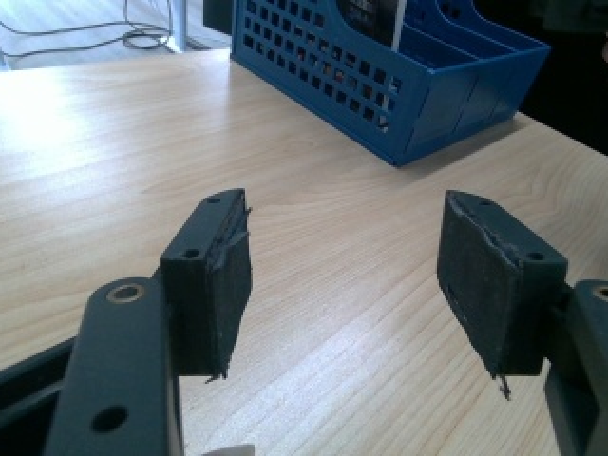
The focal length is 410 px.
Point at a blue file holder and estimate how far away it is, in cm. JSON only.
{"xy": [409, 99], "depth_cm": 33.6}
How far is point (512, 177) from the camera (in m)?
0.398
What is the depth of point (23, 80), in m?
0.355
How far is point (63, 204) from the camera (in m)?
0.256
